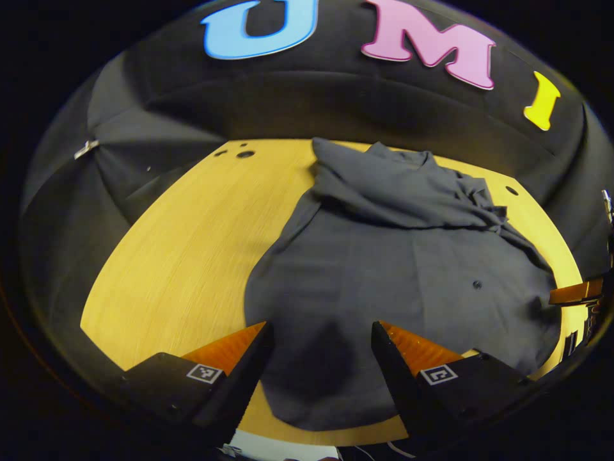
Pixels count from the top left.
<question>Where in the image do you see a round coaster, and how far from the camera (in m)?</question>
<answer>I can't answer that: there isn't a round coaster in the photo.</answer>
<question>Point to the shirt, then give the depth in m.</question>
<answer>(401, 276), 0.226 m</answer>
